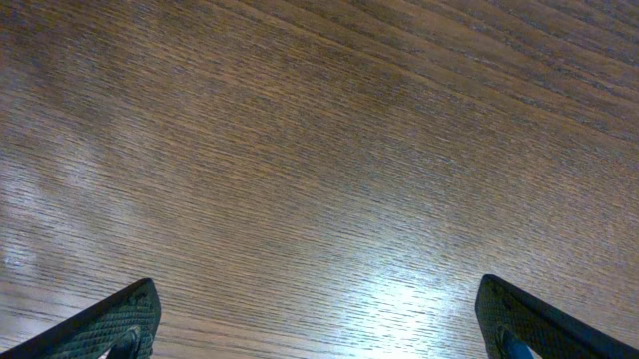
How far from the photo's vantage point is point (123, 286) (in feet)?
0.500

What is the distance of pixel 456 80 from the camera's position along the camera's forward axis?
0.125 metres

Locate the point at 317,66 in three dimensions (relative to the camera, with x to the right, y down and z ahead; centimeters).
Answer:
(-0.1, -4.3, 12.2)

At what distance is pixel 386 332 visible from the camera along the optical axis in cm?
16.8

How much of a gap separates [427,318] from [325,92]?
12.4cm

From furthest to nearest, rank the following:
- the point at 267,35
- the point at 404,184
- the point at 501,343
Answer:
the point at 404,184, the point at 267,35, the point at 501,343

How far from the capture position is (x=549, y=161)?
0.138 meters

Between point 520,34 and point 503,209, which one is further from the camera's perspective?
point 503,209

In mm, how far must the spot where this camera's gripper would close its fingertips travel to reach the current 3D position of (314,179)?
54

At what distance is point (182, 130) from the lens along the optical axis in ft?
0.421

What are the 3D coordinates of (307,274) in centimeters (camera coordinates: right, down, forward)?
(-0.6, 4.5, 15.4)

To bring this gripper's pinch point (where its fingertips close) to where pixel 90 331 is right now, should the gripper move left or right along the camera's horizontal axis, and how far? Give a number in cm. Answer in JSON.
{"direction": "left", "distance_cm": 4.7}

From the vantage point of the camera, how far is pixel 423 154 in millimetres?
135

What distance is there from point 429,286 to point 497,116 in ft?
0.280

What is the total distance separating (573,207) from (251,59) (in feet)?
0.509

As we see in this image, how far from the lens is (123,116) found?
0.126 m

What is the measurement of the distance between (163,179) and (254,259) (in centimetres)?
5.3

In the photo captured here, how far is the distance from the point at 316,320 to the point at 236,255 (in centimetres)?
5.3

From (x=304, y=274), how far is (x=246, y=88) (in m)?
0.088

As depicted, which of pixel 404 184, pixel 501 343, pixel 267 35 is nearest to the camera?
pixel 501 343

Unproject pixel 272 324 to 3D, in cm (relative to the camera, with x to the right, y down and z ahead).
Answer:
(-2.5, 7.3, 16.3)

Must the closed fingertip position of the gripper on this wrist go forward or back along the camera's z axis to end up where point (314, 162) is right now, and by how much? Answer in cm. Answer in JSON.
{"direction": "forward", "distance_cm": 4.0}

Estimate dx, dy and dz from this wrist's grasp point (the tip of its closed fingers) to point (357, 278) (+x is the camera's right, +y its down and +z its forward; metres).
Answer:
(0.019, 0.014, 0.060)

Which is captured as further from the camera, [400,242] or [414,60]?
[400,242]

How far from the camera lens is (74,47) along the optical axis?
117mm

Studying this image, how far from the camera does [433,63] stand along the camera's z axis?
0.403ft
